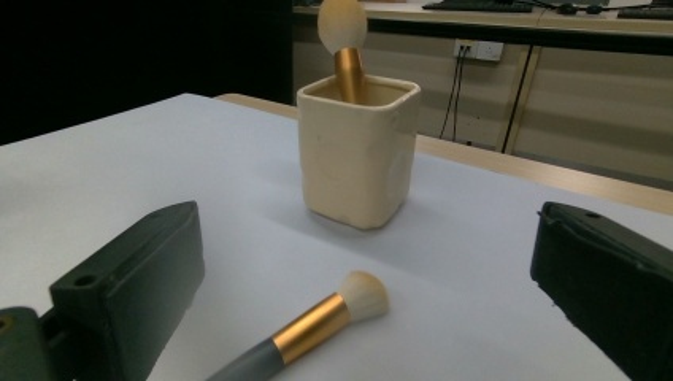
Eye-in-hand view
Find the distance between the cup seen at (356, 137) and the brush seen at (357, 302). Reply in plain English. -> Taking depth into account, the cup seen at (356, 137) and the brush seen at (357, 302) are 111 millimetres apart.
What's the grasp width for the cup seen at (356, 137)? Reply in plain English. -> Width-wise, the cup seen at (356, 137) comes in at 93 millimetres.
between the brush seen at (357, 302) and the cup seen at (356, 137) which is further from camera
Reply in plain English. -> Of the brush seen at (357, 302) and the cup seen at (356, 137), the one farther from the camera is the cup.
